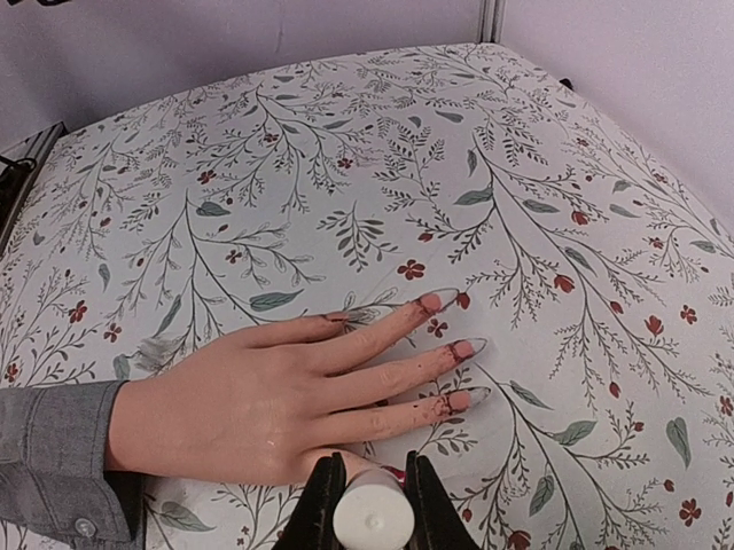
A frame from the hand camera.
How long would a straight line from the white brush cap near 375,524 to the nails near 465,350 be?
approx 0.143 metres

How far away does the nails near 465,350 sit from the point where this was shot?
About 0.197 metres from the camera.

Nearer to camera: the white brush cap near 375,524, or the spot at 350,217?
The white brush cap near 375,524 is closer to the camera.

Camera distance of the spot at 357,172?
I'd estimate 0.319 metres.

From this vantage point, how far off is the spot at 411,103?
It's about 0.394 metres away.

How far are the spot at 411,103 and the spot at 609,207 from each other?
I get 0.230 metres.

